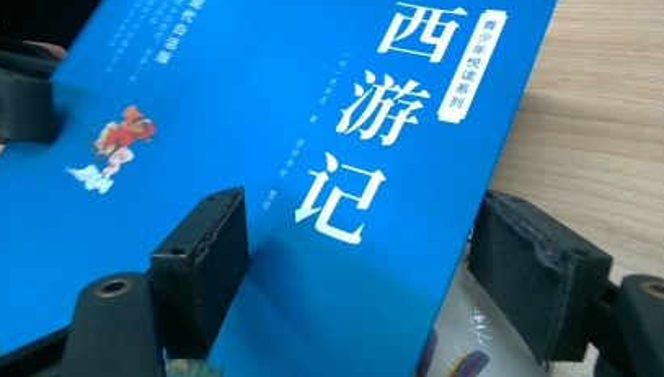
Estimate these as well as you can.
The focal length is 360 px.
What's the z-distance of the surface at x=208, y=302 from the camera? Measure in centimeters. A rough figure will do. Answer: 7cm
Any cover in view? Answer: yes
